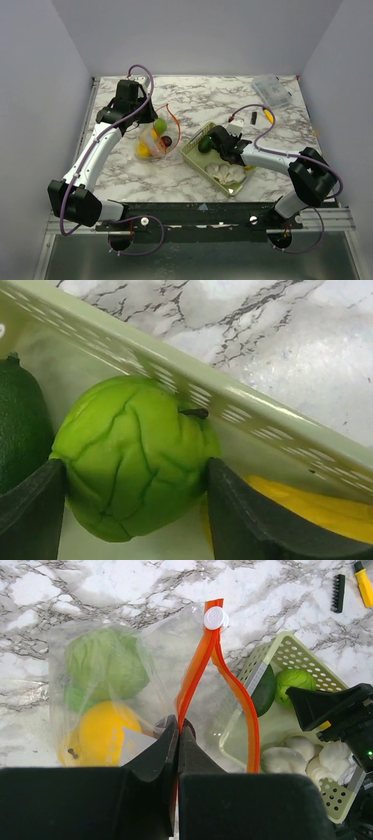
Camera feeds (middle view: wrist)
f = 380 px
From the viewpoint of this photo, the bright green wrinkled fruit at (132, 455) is 5 in away.
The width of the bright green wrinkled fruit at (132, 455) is 2 in.
